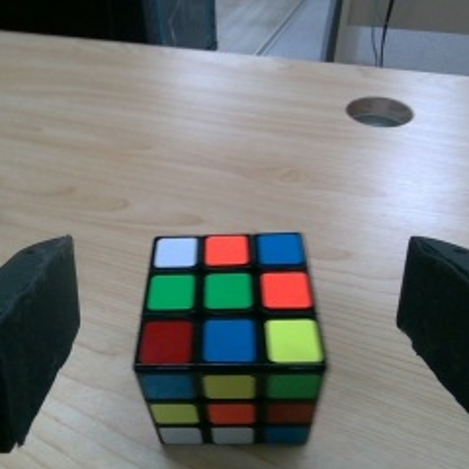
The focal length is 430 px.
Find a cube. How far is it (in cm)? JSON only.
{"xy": [229, 360], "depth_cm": 12.0}
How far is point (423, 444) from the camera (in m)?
0.154
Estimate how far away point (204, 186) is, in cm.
27.3
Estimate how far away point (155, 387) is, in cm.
12.7
